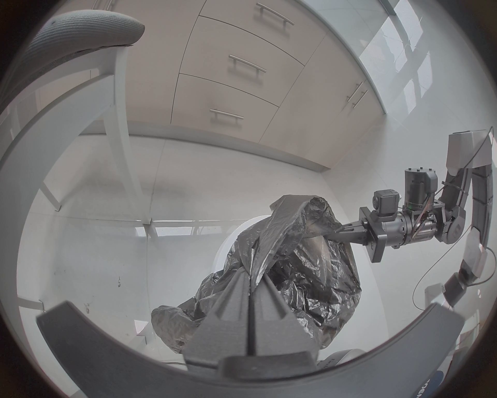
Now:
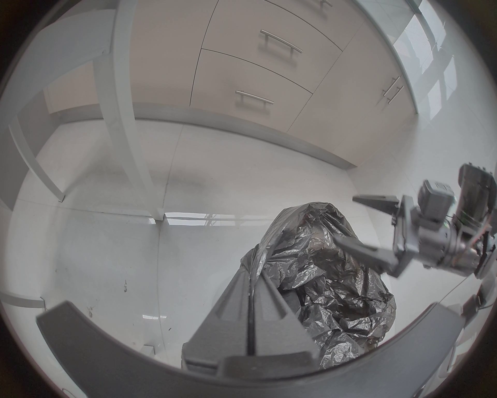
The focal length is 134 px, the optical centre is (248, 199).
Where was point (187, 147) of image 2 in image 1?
[169, 161]
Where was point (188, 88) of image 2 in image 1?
[169, 108]
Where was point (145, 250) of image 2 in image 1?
[136, 251]
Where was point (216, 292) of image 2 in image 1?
[199, 284]
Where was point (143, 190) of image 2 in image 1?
[135, 197]
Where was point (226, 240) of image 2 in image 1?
[205, 240]
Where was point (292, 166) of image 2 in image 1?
[266, 172]
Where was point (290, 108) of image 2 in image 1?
[260, 121]
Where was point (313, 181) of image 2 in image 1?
[286, 185]
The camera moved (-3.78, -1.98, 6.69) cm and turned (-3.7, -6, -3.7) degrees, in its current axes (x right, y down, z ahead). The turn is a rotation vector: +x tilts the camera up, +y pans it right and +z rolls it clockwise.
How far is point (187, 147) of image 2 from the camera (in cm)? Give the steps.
In image 1: (169, 161)
Lens distortion: too large to triangulate
Depth ≈ 47.2 cm
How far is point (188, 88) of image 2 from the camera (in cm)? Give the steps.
In image 1: (169, 108)
Lens distortion: too large to triangulate
Depth ≈ 36.7 cm
